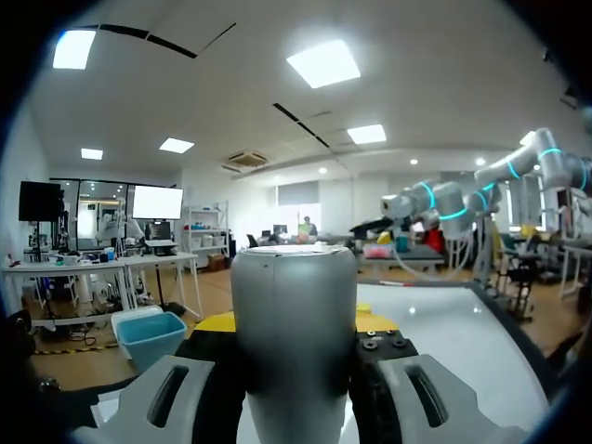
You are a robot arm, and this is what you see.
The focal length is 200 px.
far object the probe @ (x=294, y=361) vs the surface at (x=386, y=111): The surface at (x=386, y=111)
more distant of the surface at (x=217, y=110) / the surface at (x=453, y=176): The surface at (x=453, y=176)
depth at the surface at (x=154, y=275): 335 cm
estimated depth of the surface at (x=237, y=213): 538 cm
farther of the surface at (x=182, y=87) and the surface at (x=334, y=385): The surface at (x=182, y=87)
